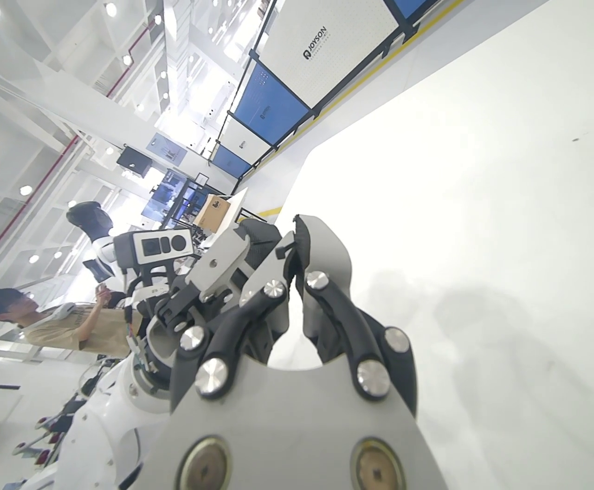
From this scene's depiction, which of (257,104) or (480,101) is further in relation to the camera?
(257,104)

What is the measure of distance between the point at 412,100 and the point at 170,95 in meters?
6.198

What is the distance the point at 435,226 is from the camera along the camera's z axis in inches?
9.31

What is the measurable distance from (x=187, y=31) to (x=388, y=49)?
15.811 ft

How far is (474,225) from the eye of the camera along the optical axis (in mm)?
206

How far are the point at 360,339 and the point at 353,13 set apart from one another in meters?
2.643

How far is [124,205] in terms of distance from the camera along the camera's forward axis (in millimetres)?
5019

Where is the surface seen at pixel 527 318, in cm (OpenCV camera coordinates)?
(16.3, 6.1, 15.1)

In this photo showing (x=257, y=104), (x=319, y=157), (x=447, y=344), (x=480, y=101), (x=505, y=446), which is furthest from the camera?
(x=257, y=104)

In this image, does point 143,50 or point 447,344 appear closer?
point 447,344

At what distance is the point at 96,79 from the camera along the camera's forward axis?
425.7 centimetres

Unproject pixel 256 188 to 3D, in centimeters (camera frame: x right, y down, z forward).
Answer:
(-75.8, -80.1, 365.3)

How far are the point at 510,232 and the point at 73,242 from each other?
275.95 inches

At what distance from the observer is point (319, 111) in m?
2.834

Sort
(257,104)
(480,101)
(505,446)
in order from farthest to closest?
(257,104), (480,101), (505,446)

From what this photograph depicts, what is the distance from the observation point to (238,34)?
4295 millimetres

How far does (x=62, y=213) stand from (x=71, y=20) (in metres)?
3.677

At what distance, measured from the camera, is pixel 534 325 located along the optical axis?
0.147m

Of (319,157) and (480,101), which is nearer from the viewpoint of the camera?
(480,101)

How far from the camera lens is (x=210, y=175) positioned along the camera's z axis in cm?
513.2

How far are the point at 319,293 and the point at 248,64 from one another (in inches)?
134.07

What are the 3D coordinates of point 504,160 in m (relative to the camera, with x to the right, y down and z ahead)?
(0.201, -0.072, 0.208)

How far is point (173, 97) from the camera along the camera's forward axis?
15.754ft
